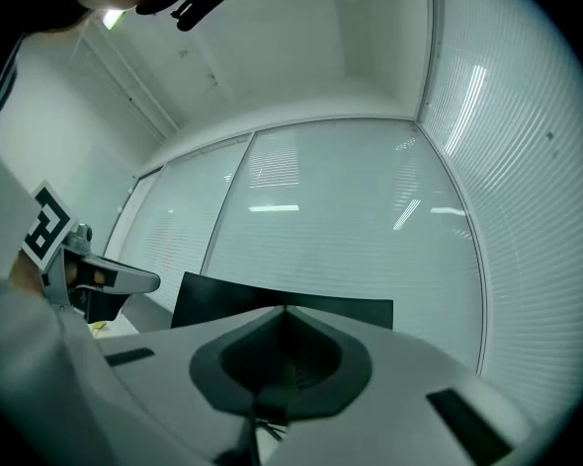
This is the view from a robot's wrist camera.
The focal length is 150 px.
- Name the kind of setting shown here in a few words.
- An indoor room with glass panels
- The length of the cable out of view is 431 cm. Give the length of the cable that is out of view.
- 431 cm
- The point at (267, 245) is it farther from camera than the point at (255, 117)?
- No
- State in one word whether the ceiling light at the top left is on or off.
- On
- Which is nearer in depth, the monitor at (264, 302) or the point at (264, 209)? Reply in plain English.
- The monitor at (264, 302), by the look of it.
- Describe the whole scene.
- A wide-angle view looks up past a pale gripper with a dark central part towards large glass panels with striped reflections. On the left is another gripper-like device with a black-and-white square marker, and a dark flat panel stands behind the gripper in front. The walls and ceiling are pale, and a bright light shows at the top left.
